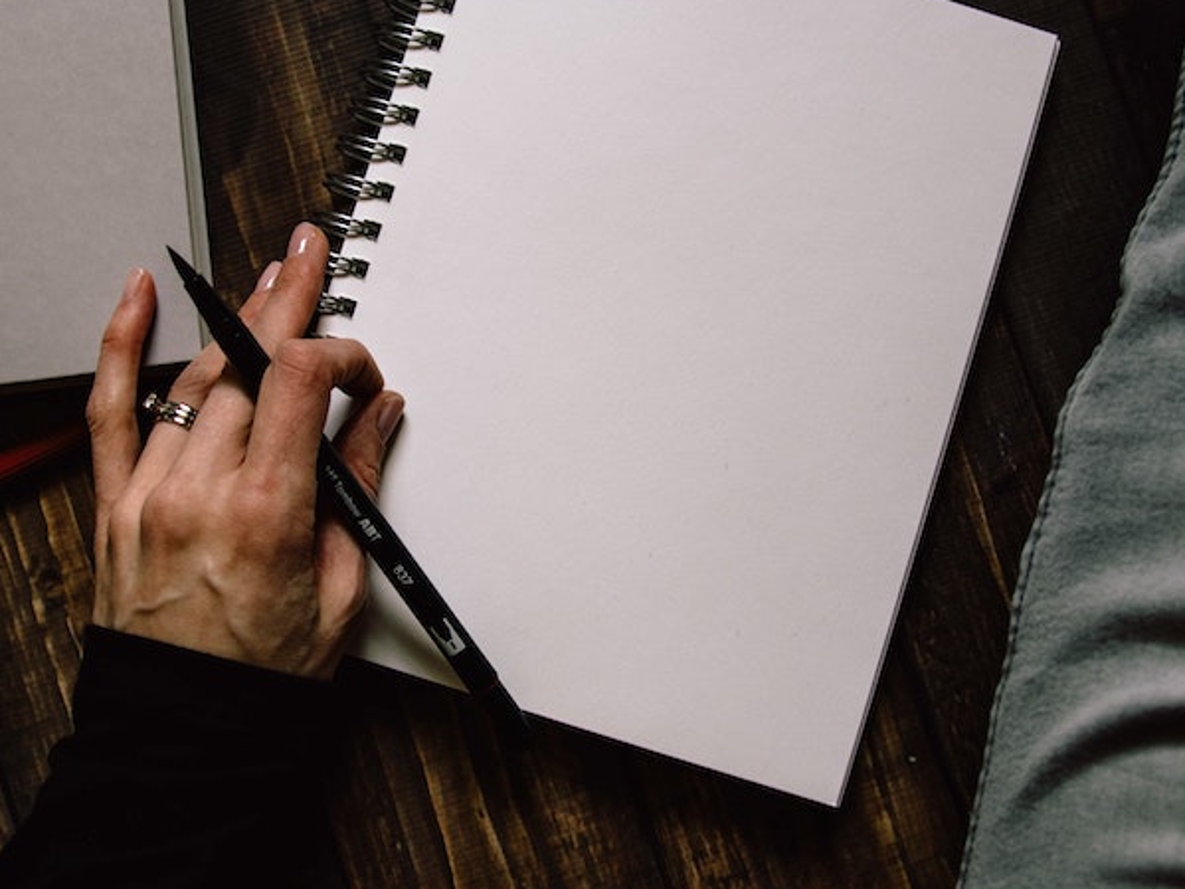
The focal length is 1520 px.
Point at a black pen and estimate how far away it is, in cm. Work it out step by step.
Location: (355, 509)
Opposite edges: (171, 252), (517, 717)
Apparent size = √((517 − 171)² + (717 − 252)²) = 580 px
Real size ≈ 18.8 cm
Depth = focal length × real size / apparent size = 1520 × 18.8 / 580 = 49.3 cm
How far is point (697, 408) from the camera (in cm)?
51.3
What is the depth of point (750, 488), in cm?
51.1
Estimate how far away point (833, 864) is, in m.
0.53
